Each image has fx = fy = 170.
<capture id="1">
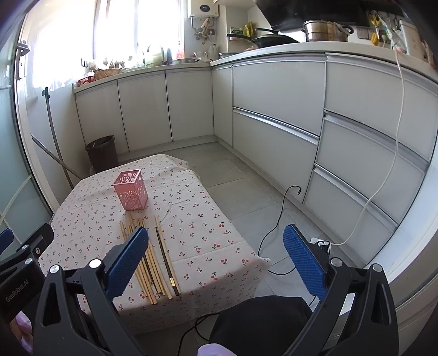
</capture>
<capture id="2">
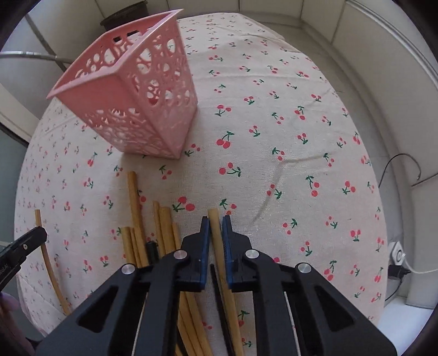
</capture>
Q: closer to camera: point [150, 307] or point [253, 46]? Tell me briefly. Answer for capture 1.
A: That would be point [150, 307].
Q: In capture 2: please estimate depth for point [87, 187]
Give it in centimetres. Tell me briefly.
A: Somewhere near 14 centimetres.
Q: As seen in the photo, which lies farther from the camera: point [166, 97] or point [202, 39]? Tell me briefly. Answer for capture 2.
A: Point [202, 39].
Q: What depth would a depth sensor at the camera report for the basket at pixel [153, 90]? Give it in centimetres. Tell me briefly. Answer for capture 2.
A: Maybe 8 centimetres.
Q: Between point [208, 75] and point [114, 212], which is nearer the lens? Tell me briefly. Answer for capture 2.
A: The closer one is point [114, 212].
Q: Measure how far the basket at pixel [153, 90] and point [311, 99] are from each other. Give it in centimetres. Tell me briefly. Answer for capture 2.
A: Estimated: 17 centimetres.
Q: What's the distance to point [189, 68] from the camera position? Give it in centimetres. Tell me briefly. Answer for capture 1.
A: It's 117 centimetres away.
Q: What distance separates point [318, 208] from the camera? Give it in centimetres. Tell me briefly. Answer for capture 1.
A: 62 centimetres, roughly.
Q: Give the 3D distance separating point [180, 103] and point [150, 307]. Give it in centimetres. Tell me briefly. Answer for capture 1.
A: About 141 centimetres apart.
